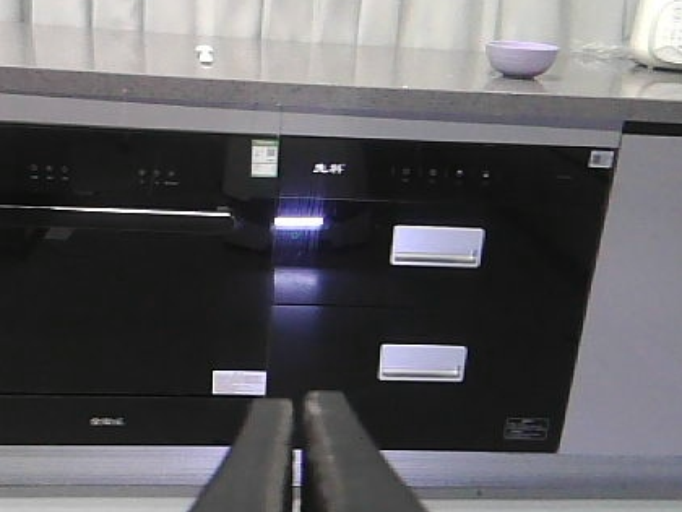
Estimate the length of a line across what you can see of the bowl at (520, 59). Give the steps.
True size ≈ 11.3 cm
Edges: (489, 59), (554, 59)
Apparent size = 554 - 489 = 65 px
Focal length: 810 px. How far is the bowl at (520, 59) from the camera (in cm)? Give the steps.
Depth = focal length × true size / apparent size = 810 × 11.3 / 65 = 140.8 cm
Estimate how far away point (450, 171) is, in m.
1.391
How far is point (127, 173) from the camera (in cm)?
135.2
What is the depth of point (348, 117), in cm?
134.1
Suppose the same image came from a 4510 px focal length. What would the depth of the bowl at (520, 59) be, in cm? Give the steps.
Depth = focal length × true size / apparent size = 4510 × 11.3 / 65 = 784.0 cm
